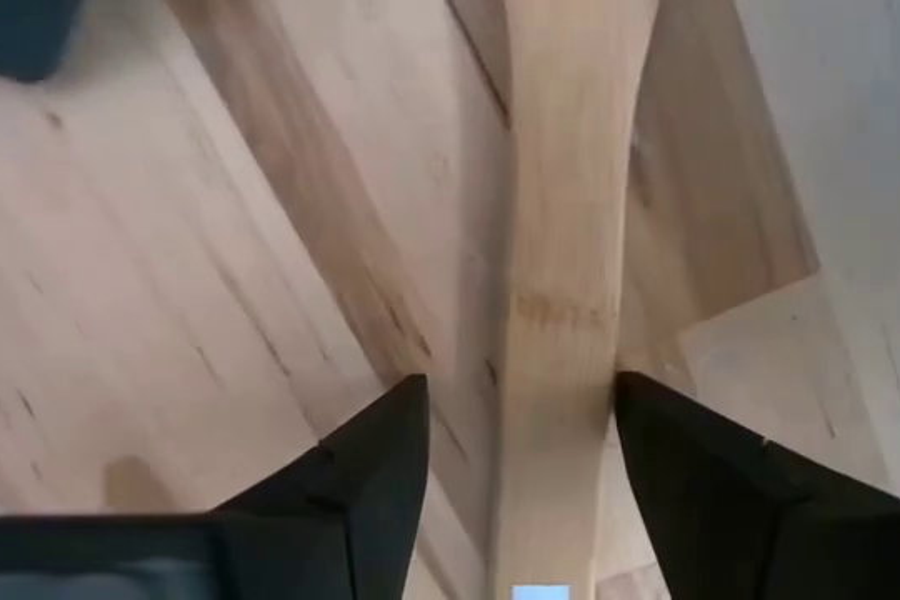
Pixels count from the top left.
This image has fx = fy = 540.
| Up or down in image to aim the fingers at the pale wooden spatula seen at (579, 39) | up |
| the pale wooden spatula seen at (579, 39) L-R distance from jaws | right by 0.2 inches |
